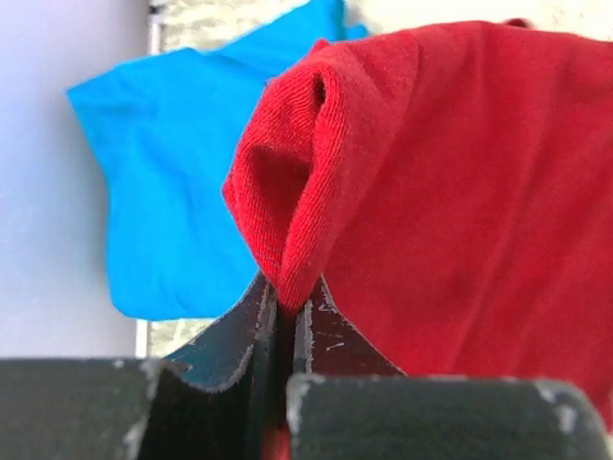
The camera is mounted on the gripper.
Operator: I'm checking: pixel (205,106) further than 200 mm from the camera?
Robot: yes
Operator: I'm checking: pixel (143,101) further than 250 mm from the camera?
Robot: yes
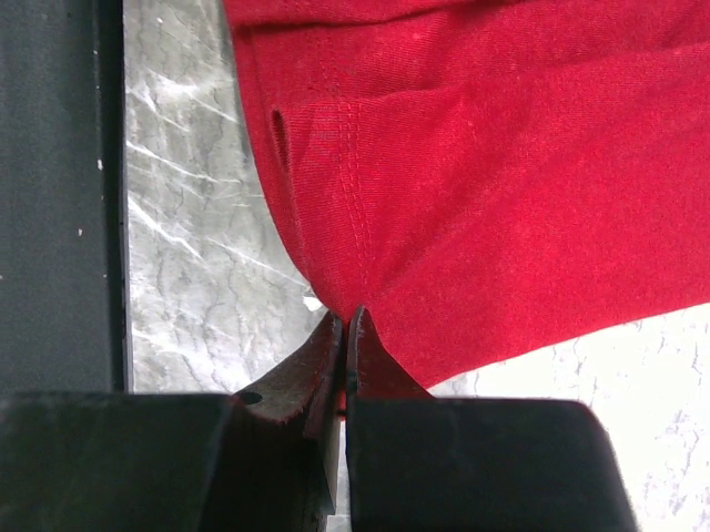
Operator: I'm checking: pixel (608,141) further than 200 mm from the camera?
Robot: no
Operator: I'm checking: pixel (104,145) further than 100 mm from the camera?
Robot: yes
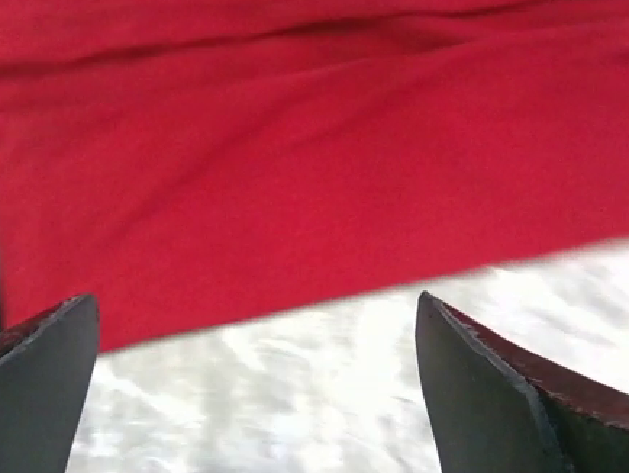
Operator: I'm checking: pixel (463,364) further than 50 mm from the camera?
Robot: yes
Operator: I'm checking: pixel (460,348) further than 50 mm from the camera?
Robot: yes
